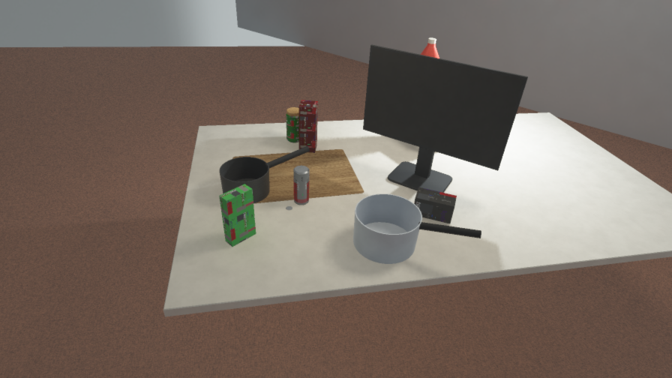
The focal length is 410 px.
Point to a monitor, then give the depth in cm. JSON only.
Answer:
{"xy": [439, 112], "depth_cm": 141.4}

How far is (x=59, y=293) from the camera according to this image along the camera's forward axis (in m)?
1.930

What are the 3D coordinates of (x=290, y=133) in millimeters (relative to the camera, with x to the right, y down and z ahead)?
(-197, -239, 1764)

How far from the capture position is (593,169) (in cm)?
171.7

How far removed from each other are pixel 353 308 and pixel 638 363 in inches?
49.46

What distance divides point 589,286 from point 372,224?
4.913 ft

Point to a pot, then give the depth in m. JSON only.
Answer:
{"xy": [393, 221], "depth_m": 1.339}

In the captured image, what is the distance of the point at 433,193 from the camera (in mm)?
1379

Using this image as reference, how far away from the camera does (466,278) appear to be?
1.184 meters

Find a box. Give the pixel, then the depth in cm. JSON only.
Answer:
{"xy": [238, 214], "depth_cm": 118.3}

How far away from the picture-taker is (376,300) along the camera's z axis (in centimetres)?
198.5

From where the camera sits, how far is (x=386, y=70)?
1.449 meters

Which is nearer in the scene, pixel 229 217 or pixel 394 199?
pixel 229 217

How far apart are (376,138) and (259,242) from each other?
84.9cm

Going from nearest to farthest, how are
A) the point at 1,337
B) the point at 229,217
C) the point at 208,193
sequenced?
the point at 229,217, the point at 208,193, the point at 1,337

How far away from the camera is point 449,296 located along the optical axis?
79.80 inches

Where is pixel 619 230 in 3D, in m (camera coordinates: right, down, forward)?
(0.961, 0.141, 1.379)

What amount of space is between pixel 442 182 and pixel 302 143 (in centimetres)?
59.3

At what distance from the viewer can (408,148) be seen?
1.802 metres

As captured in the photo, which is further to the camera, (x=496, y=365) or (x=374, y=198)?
(x=496, y=365)
